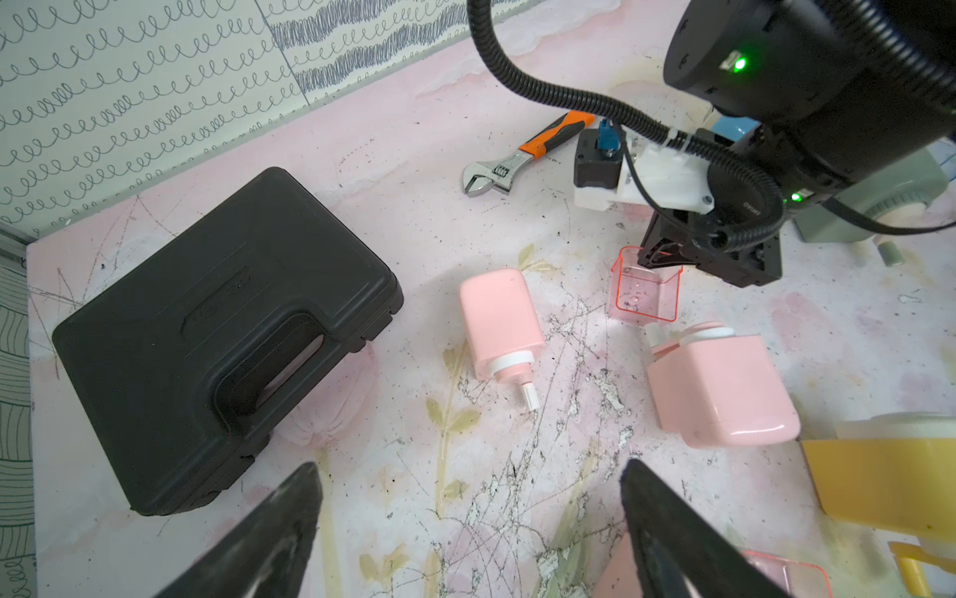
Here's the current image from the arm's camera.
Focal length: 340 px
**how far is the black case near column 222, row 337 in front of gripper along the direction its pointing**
Around 15.8cm forward.

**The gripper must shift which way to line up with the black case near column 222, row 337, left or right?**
Left, that's it.

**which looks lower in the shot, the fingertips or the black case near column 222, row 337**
In the shot, the fingertips appear lower than the black case near column 222, row 337.

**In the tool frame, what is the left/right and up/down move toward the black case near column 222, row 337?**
Shift 19.7cm left and 6.2cm down.

